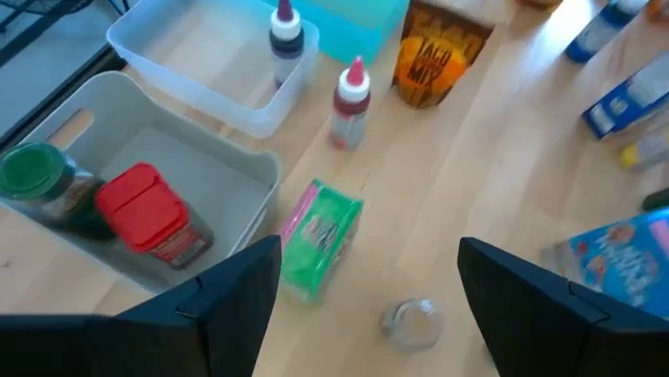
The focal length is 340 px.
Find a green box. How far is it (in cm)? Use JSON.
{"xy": [318, 236], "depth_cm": 21.3}
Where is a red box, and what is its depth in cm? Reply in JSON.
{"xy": [148, 213], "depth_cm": 25.1}
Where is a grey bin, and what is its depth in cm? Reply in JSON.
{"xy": [199, 167], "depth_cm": 35.6}
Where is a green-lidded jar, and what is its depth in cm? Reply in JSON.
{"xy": [39, 180], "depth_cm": 22.5}
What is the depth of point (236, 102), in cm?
39.2
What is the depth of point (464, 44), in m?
0.319
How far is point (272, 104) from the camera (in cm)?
32.3
